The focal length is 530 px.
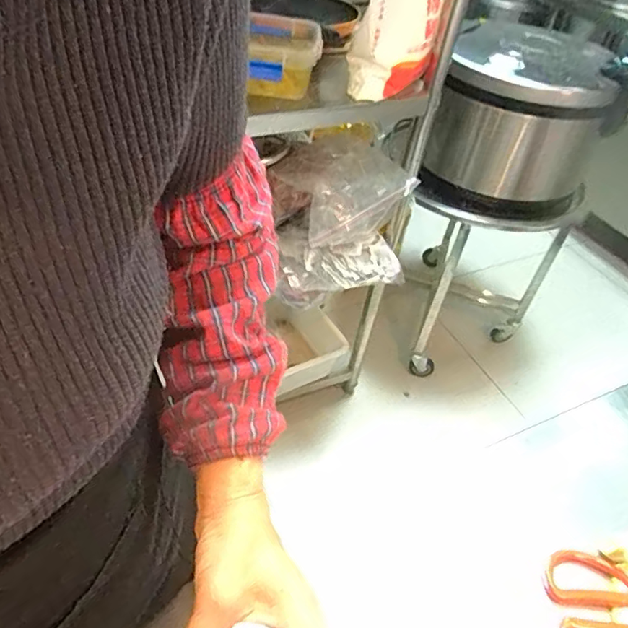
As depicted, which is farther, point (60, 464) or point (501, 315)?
point (501, 315)

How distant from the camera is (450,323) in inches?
74.46

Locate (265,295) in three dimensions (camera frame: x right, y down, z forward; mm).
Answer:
(-34, -13, 367)

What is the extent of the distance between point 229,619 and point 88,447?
0.152m

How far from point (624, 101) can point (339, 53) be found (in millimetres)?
659

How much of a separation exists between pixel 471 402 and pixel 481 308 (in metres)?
0.389

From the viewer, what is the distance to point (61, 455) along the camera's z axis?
8.33 inches

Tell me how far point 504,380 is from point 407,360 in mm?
316

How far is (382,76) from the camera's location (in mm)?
885

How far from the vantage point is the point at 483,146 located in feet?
4.238

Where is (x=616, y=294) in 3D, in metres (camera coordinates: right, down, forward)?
(1.268, -0.088, 2.287)

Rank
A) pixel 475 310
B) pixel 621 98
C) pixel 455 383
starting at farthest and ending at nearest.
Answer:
pixel 475 310 > pixel 455 383 > pixel 621 98

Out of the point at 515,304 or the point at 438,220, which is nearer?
the point at 515,304

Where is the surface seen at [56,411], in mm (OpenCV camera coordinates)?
(-100, 38, 201)

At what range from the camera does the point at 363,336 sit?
1439mm

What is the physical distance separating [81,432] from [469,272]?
221.4 cm

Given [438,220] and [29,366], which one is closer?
[29,366]

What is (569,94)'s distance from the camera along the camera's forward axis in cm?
116.4

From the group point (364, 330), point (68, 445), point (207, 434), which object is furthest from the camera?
point (364, 330)

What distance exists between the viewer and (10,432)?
0.191 metres

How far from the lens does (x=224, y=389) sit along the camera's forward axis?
0.349 metres

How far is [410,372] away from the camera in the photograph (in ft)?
5.721

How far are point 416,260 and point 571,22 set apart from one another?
1.344 meters
